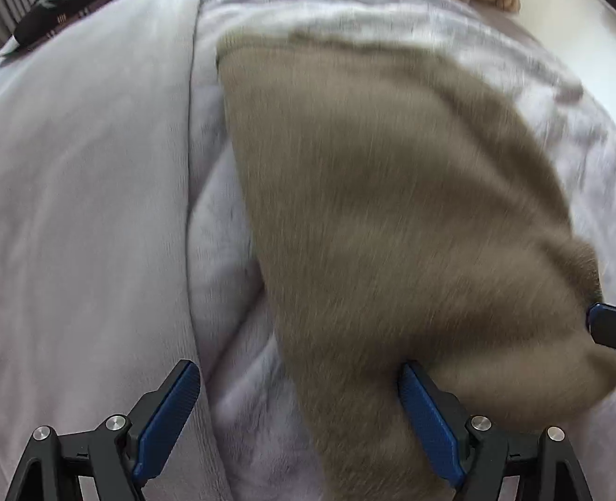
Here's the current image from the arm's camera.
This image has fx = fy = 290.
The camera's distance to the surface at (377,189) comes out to 4.8 inches.
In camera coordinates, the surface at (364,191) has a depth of 4.8 inches.
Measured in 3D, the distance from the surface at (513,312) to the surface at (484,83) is 6.7 inches.
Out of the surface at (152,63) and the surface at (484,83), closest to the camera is the surface at (484,83).
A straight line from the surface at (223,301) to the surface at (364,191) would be 3.2 inches long.
